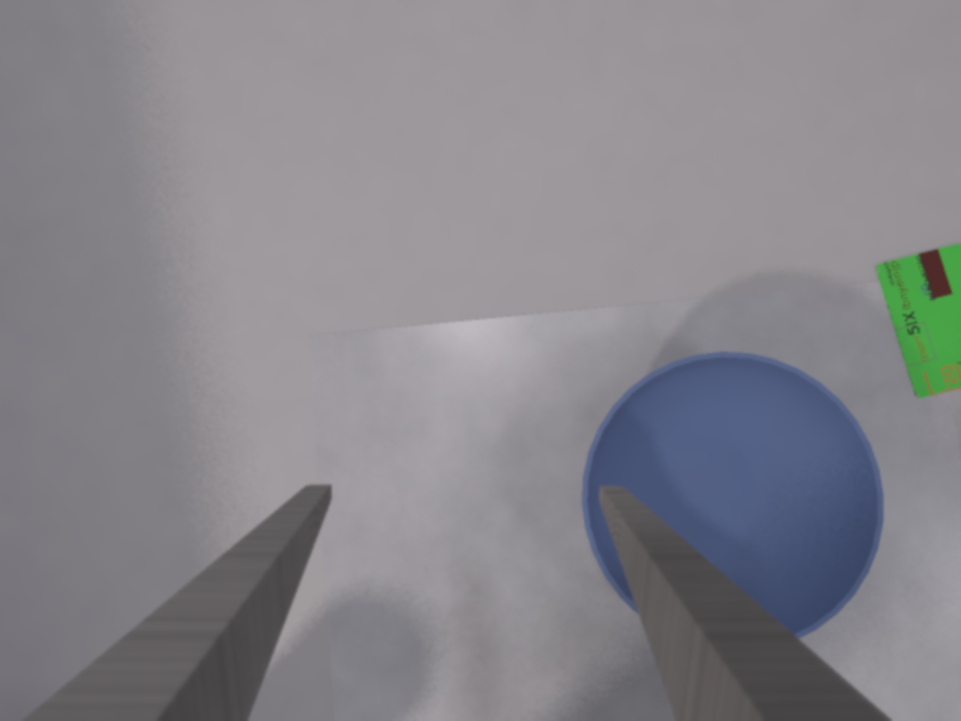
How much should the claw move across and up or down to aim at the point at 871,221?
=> 25.3 cm right and 6.0 cm up in the gripper frame.
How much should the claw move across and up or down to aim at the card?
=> 28.2 cm right and 0.4 cm up in the gripper frame.
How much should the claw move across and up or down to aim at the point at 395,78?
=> 4.8 cm left and 15.2 cm up in the gripper frame.
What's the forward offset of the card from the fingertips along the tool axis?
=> Roughly 21.6 cm.
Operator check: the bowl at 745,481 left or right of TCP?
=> For the bowl, it's right.
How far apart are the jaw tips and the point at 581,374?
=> Estimated at 23.4 cm.
